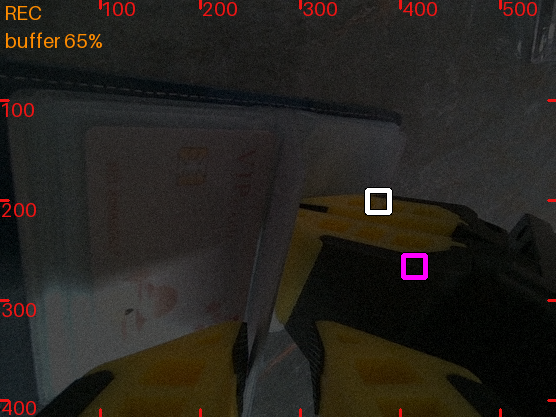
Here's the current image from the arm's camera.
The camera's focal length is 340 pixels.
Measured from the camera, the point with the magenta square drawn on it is 8.4 cm away.
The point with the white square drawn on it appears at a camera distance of 13.6 cm.
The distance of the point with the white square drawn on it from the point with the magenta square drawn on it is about 5.5 cm.
